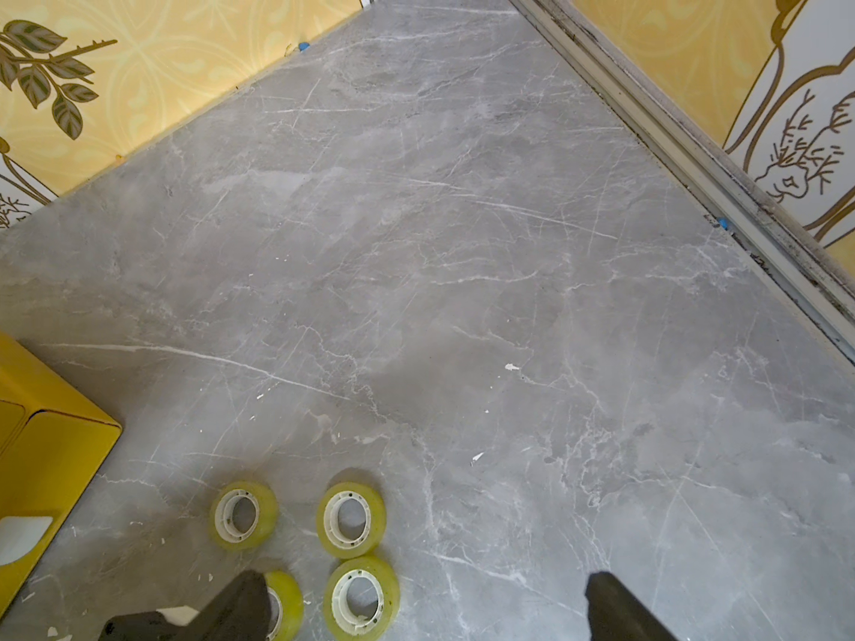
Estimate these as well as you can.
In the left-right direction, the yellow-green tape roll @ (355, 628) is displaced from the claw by 0.042 m left.
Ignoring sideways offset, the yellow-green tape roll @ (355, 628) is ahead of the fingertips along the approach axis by 0.101 m.
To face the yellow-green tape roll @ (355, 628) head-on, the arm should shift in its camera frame down.
